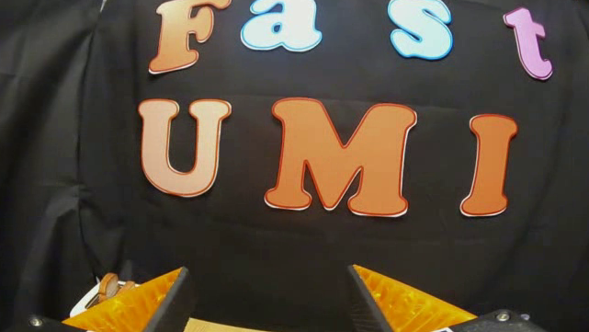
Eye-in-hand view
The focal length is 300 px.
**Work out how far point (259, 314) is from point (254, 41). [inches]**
35.8 in or so.

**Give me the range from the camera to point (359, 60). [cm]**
About 72.6 cm from the camera.

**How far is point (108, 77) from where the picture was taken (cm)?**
Around 85.0 cm.

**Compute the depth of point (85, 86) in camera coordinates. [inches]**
32.8 in, roughly.

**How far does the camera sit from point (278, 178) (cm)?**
Close to 76.3 cm.

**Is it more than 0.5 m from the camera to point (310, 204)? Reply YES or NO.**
YES

